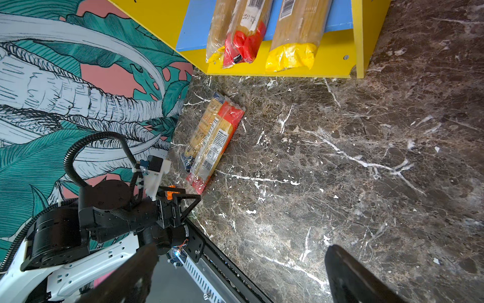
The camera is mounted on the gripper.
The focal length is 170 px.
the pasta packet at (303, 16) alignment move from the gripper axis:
right: 9.2 centimetres, up: 14.8 centimetres
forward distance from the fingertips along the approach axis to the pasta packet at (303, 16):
24.9 centimetres
